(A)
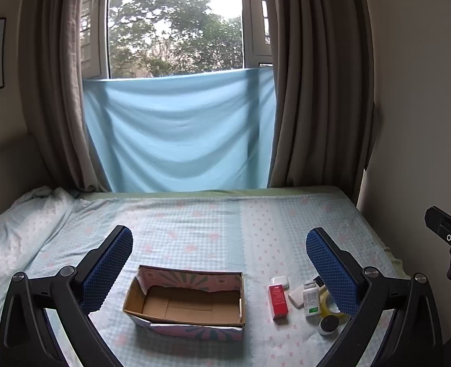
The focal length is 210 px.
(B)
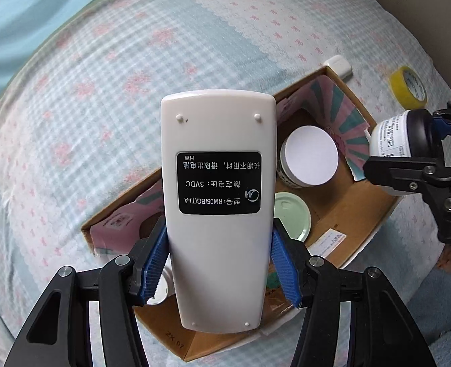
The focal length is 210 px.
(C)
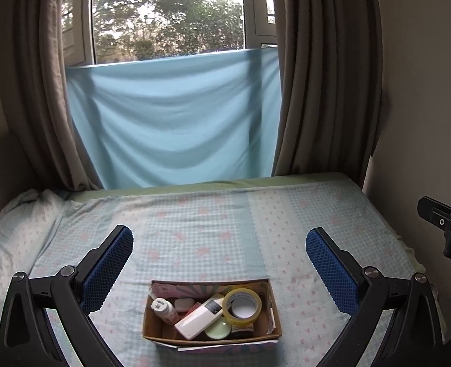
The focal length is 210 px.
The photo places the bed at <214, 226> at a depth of 77.8 cm.
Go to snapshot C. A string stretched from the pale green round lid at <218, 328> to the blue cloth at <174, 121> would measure 97.3 cm.
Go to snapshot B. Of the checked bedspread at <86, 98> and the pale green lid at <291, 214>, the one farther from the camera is the checked bedspread.
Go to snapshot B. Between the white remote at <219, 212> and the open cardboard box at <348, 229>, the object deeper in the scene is the open cardboard box.
